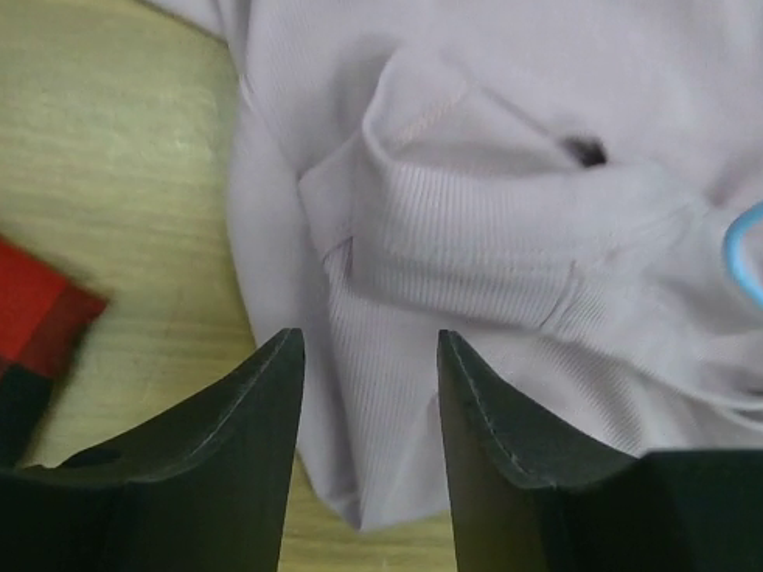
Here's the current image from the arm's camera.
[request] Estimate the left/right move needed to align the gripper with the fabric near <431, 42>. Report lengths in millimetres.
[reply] right 18 mm
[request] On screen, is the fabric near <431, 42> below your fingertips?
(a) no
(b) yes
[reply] a
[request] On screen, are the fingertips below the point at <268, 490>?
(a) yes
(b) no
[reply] b
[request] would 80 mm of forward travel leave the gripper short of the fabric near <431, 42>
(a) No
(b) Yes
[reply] b
